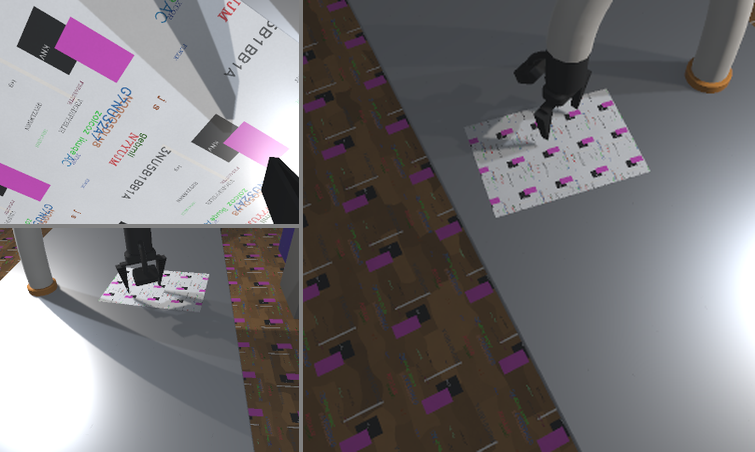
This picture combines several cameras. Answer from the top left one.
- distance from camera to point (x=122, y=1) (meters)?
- 0.083 m
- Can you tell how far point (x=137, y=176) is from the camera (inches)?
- 4.7 in
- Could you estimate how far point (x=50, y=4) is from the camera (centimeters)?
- 8.4 cm
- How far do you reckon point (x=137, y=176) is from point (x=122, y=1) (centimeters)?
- 7.0 cm
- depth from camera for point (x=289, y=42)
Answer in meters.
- 0.088 m
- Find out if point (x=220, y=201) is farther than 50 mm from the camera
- yep
